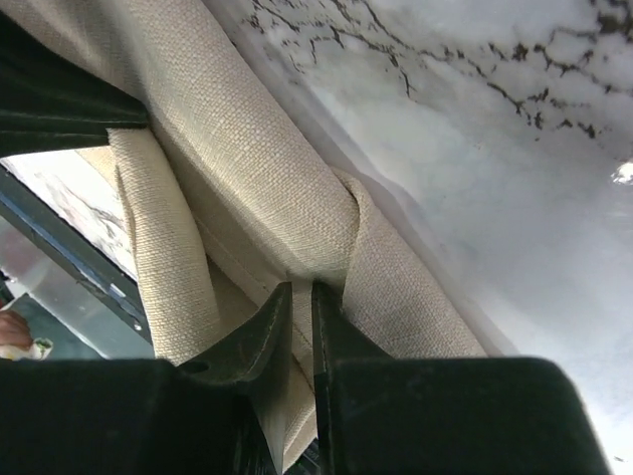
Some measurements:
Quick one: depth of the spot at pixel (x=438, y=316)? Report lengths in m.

0.113 m

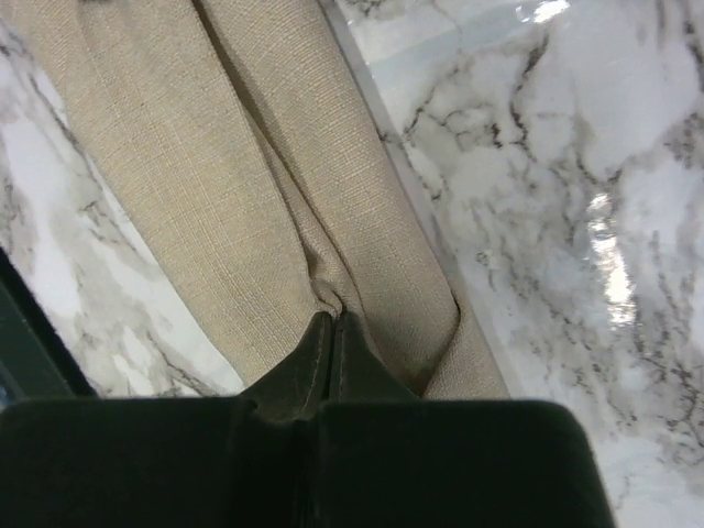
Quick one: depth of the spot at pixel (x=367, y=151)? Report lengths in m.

0.126 m

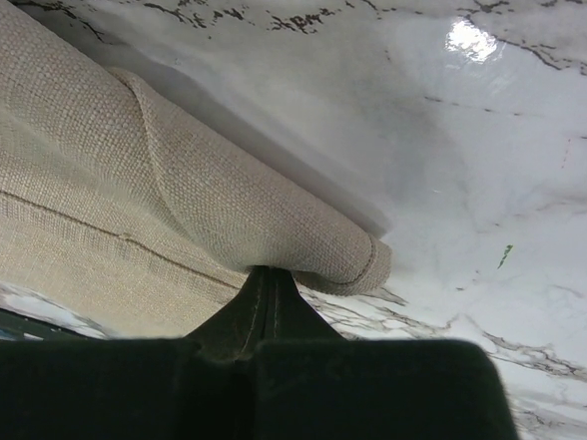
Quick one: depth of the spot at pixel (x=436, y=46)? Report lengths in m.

0.077 m

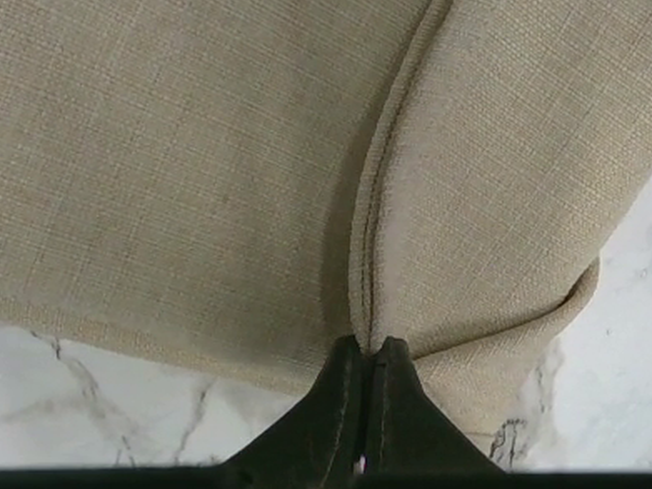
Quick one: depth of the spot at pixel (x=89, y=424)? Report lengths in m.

0.180 m

